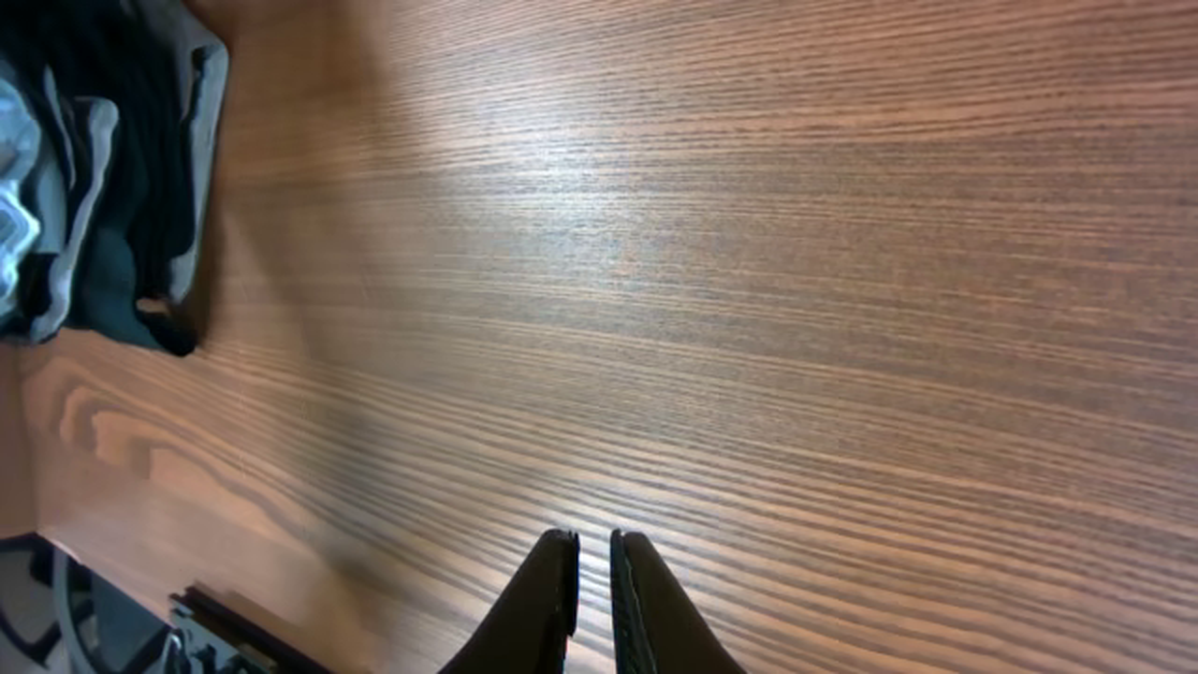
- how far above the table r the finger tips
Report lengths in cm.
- 16.7 cm
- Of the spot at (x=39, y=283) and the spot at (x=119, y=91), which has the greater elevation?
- the spot at (x=39, y=283)
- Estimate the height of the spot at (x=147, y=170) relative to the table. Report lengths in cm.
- 4.2 cm
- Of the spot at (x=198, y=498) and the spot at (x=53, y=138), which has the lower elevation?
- the spot at (x=198, y=498)
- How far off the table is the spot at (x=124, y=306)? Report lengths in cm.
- 5.3 cm
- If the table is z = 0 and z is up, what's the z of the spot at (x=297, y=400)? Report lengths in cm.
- 0.0 cm
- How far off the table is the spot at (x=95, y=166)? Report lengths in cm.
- 6.8 cm
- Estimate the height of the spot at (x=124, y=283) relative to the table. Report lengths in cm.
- 5.3 cm
